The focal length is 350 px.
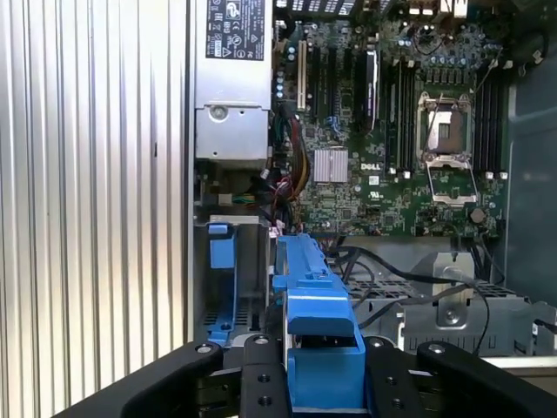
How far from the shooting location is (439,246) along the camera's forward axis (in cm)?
49.2

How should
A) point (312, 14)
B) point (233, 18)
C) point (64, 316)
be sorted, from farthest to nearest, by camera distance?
point (64, 316) > point (312, 14) > point (233, 18)

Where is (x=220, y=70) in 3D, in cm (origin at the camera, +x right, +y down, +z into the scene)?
(-5.1, -12.7, 30.3)

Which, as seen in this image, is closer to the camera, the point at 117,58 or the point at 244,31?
the point at 244,31

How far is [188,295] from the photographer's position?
306 mm

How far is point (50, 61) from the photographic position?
0.458 m

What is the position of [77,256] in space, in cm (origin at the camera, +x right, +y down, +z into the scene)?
(-27.8, 5.9, 47.5)

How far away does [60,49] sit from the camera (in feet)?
1.499

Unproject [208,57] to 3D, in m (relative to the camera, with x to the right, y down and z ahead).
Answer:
(-0.061, -0.137, 0.302)

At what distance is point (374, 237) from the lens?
484 mm

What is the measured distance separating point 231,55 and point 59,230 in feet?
1.150

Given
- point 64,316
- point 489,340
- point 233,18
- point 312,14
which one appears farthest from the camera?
point 64,316

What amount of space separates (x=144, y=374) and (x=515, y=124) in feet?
1.804

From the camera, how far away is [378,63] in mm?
390

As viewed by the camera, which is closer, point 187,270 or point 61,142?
point 187,270

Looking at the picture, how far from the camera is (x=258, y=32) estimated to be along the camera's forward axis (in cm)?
30.4

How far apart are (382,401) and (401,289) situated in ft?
1.218

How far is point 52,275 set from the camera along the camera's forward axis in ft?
1.549

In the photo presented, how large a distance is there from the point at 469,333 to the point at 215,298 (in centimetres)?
30.3

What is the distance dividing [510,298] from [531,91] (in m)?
0.271

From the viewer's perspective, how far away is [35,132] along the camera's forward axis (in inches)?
18.41

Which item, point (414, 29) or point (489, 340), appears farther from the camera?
point (414, 29)

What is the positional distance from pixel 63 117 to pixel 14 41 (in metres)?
0.113
